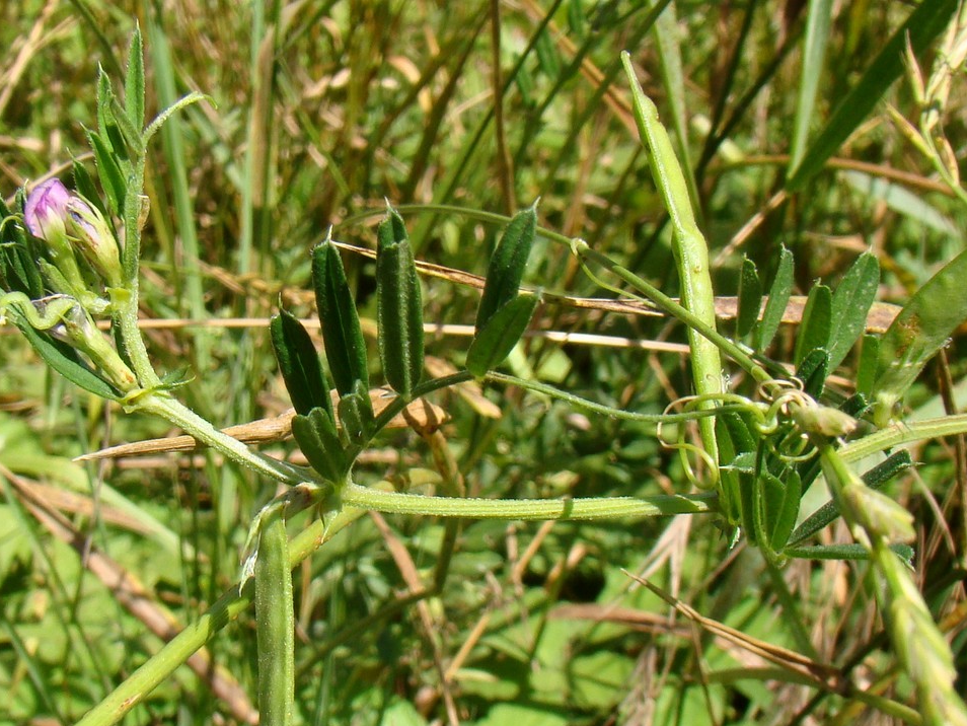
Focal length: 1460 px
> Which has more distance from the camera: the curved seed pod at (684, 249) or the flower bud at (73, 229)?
The curved seed pod.
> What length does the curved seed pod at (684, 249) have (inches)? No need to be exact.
My estimate is 2 in.
